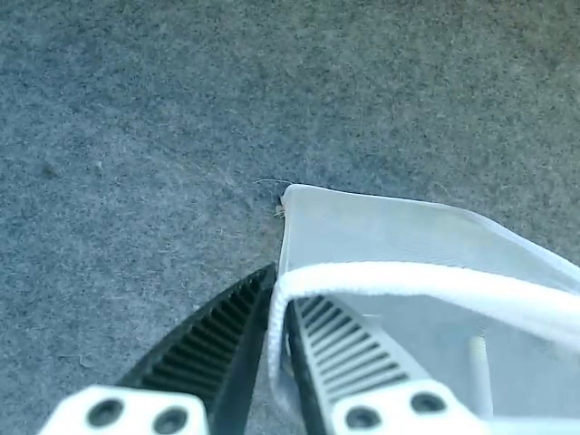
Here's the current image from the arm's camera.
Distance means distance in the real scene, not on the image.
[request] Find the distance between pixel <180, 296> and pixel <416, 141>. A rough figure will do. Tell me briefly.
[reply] Approximately 20 cm.
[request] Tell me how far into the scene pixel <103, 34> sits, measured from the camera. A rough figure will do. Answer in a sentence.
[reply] Its depth is about 29 cm.
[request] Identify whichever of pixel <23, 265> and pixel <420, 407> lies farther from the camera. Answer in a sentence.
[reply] Pixel <23, 265> lies farther out.
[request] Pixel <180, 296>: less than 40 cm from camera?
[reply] Yes.
